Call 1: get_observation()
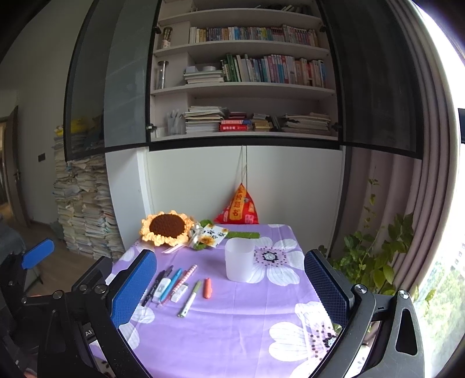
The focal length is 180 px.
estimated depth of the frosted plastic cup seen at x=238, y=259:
39.4 centimeters
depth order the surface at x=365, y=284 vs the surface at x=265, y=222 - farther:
the surface at x=265, y=222
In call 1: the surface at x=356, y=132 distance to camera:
67.1 centimeters
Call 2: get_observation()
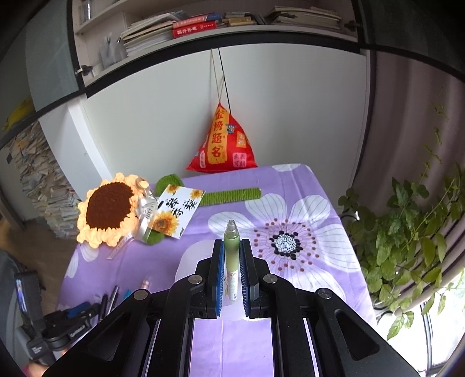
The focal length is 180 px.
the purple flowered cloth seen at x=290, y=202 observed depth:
32.2 centimeters
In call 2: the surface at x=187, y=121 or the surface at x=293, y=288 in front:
the surface at x=293, y=288
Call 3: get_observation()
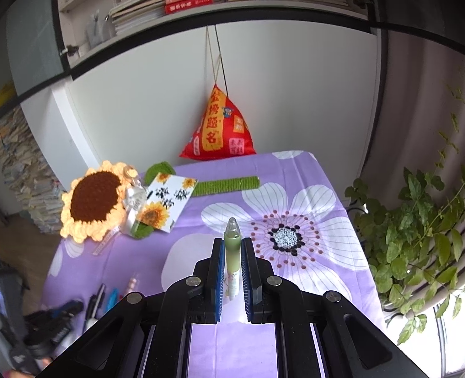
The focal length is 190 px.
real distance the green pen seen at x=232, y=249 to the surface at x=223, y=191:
22.4 centimeters
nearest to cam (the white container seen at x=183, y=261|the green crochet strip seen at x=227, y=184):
the white container
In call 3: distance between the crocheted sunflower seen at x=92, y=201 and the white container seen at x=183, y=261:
24.9 centimeters
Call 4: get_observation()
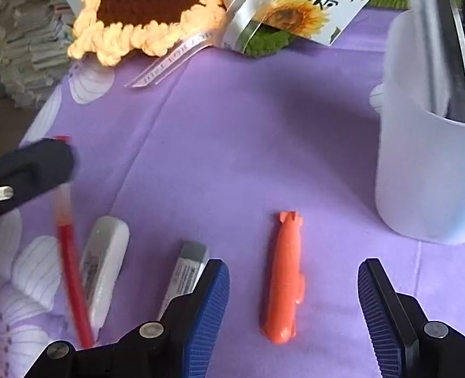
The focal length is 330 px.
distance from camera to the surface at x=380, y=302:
8.4 centimeters
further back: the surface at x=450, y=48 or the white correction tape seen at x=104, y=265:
the white correction tape seen at x=104, y=265
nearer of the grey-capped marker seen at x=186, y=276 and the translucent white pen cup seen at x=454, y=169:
the translucent white pen cup
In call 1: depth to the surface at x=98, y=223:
104.5 centimeters
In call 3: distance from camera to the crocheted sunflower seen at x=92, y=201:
28.5 centimeters
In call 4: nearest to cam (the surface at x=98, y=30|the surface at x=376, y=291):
the surface at x=376, y=291
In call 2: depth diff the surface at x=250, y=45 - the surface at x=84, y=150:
-11.7 centimeters
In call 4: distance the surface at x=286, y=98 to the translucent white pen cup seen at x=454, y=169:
14.7 centimeters
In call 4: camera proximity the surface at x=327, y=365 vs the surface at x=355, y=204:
the surface at x=327, y=365
